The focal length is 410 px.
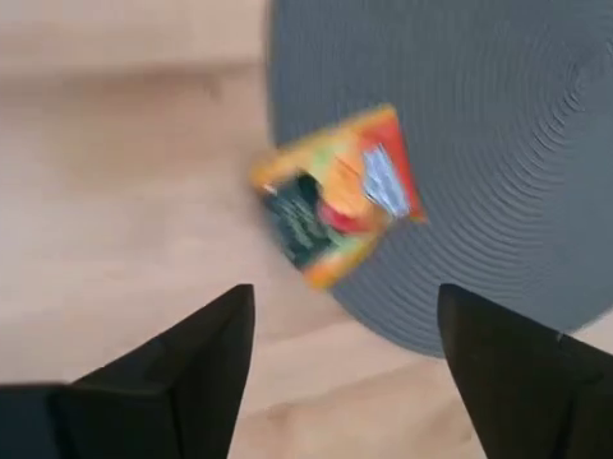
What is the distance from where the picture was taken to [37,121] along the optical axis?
0.508ft

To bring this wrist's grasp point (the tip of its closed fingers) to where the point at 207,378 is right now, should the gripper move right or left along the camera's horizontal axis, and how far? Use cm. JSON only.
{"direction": "left", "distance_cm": 2.8}

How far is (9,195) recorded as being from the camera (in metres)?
0.160

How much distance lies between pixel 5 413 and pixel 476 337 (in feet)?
0.254

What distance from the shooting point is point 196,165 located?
0.179 metres

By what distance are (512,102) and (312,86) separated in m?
0.115

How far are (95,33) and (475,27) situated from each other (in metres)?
0.168

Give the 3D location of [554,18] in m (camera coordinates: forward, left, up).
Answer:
(0.212, -0.129, 0.110)

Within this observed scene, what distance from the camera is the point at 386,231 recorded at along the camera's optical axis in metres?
0.220

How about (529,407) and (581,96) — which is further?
(581,96)

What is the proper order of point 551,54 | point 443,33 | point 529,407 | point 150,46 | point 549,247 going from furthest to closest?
point 549,247, point 551,54, point 443,33, point 150,46, point 529,407

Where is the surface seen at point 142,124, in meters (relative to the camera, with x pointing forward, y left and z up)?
(0.167, 0.066, 0.042)

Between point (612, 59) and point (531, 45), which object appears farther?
point (612, 59)

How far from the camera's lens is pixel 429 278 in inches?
9.54

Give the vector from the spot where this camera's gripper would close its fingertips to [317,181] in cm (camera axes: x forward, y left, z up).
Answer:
(8.2, 0.6, 4.2)

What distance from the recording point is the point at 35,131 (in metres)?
0.156

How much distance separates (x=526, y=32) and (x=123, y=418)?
0.244 meters

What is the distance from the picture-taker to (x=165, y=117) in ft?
0.554

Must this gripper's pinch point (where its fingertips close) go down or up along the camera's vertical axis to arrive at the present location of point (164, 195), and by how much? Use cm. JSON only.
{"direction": "up", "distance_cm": 3.5}

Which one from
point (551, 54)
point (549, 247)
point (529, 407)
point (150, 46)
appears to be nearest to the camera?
point (529, 407)

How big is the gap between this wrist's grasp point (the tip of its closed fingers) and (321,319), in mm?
123

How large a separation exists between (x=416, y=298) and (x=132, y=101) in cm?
18.2

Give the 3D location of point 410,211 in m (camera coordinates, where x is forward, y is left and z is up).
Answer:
(0.208, -0.052, 0.009)

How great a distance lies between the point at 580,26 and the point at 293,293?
21.1 centimetres

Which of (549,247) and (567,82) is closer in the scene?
(567,82)

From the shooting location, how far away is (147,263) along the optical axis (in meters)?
0.186

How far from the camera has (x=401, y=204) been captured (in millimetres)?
204
